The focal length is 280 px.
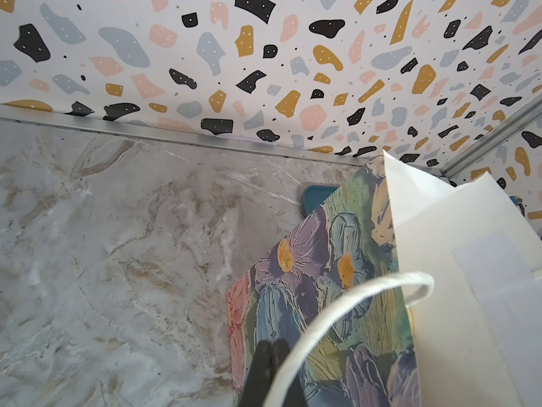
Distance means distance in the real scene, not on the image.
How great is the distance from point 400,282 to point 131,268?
302 millimetres

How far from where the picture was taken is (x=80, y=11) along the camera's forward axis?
1.006ft

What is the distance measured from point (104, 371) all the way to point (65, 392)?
3.1 cm

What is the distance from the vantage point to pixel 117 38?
338 mm

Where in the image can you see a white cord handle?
(329, 316)

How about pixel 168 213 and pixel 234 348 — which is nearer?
pixel 234 348

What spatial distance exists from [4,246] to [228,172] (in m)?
0.28

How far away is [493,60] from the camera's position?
50.0 cm

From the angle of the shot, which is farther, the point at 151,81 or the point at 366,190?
the point at 151,81

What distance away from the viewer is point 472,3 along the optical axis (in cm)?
40.2

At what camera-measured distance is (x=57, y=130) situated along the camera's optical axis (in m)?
0.37

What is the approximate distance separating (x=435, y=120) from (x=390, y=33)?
274 millimetres

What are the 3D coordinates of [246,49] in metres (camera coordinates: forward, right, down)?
(0.387, -0.034, -0.201)

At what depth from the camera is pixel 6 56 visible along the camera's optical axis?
0.33 meters

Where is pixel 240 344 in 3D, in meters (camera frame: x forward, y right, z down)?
(0.298, -0.032, 0.138)

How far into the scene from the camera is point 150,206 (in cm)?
37.0

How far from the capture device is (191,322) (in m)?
0.32
